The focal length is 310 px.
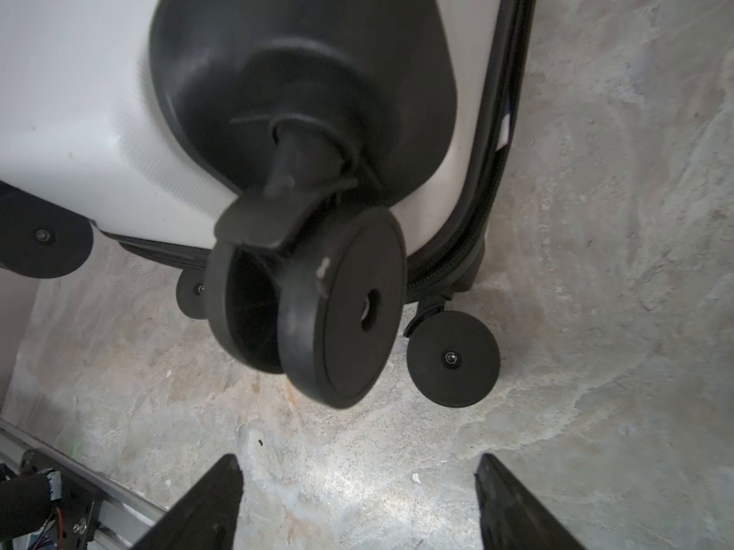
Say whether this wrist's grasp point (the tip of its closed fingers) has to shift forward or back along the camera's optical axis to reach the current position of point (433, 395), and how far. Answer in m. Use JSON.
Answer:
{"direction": "forward", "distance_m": 0.106}

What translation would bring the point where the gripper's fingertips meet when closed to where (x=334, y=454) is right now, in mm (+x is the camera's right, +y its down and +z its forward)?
(-22, 88, 164)

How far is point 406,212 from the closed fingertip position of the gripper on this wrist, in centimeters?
8.8

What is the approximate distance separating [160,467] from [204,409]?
0.087 m

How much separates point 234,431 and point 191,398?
7.5cm

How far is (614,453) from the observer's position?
0.623 feet

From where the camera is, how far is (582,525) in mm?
185

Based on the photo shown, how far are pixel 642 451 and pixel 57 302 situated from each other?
781 mm

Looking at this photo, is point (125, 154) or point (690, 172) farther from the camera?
point (690, 172)

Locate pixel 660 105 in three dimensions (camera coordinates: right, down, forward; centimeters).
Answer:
(20.1, -10.8, 23.2)

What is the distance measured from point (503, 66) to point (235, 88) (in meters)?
0.118

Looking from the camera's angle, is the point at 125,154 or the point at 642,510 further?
the point at 642,510

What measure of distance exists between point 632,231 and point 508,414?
0.142 metres

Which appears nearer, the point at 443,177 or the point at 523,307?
the point at 443,177

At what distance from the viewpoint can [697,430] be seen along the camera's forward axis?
0.180m

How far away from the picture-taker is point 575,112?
25.3 centimetres

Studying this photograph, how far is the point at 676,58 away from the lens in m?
0.236

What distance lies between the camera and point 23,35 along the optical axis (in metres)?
0.151

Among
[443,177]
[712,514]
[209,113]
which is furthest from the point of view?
[712,514]

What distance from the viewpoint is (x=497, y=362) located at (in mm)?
194

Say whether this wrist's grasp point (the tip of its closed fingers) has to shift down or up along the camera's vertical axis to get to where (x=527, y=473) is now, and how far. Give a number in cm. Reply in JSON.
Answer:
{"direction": "down", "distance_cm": 6.7}

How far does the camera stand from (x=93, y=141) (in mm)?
99

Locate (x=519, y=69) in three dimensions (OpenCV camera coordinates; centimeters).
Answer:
(7.0, -8.8, 15.3)

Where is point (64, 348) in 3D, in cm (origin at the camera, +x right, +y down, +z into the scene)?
(-48.9, 11.0, 46.6)

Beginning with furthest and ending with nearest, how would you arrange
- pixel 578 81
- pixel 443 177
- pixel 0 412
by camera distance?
1. pixel 0 412
2. pixel 578 81
3. pixel 443 177

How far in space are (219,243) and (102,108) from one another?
0.198 feet

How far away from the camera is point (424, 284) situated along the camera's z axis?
0.153m
